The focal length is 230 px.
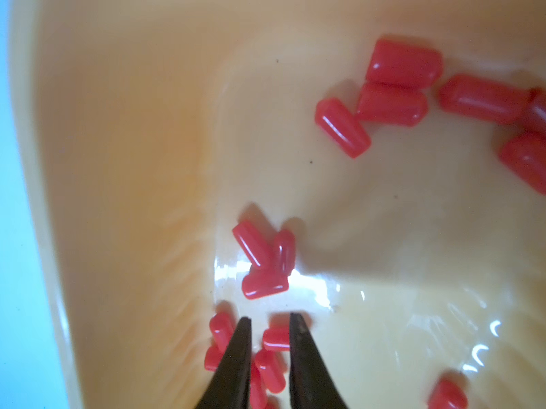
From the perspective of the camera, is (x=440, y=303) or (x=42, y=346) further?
(x=42, y=346)

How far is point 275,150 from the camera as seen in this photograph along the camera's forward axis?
98 millimetres

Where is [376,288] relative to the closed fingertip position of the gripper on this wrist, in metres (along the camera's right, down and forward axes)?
(0.050, -0.012, 0.013)

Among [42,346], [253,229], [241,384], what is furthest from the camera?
[42,346]

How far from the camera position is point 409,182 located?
0.093 meters

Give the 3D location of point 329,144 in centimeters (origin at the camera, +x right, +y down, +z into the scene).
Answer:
(2.3, -2.3, 9.4)

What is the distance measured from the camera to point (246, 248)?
10.8 cm

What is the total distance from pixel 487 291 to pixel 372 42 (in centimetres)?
10.8

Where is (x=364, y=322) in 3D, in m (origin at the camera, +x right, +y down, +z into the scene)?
(0.045, 0.054, 0.116)

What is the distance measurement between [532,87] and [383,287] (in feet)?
0.280

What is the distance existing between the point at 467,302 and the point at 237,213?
0.359 ft

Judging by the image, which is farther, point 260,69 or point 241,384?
point 260,69

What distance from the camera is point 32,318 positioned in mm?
161

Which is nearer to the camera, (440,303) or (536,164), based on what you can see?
(536,164)

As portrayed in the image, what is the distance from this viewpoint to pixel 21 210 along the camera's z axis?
0.135 m

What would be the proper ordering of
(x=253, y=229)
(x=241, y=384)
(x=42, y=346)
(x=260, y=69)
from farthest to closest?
(x=42, y=346)
(x=253, y=229)
(x=260, y=69)
(x=241, y=384)

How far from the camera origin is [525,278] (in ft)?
0.322

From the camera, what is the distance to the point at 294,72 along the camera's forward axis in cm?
8.7

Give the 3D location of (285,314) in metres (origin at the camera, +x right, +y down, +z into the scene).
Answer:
(0.007, 0.054, 0.122)

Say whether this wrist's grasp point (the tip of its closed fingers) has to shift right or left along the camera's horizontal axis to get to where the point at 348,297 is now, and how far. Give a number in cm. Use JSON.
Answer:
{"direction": "right", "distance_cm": 3.9}

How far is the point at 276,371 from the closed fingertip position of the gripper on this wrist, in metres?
0.054

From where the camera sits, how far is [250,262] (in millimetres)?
115

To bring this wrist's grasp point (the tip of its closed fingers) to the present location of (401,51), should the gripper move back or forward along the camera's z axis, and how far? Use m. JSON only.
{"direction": "back", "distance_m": 0.020}

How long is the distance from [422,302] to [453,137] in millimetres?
69

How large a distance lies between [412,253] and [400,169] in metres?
0.036

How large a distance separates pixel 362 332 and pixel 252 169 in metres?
0.093

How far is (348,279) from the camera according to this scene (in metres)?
0.110
